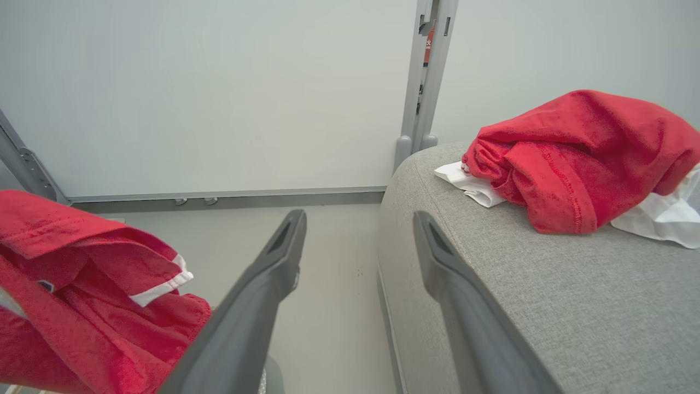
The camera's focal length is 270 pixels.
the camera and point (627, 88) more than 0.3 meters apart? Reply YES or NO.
YES
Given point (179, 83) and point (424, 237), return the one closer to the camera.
Point (424, 237)
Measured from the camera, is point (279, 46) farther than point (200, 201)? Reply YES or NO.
NO
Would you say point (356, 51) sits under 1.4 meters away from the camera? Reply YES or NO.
YES
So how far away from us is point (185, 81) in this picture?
0.613 meters
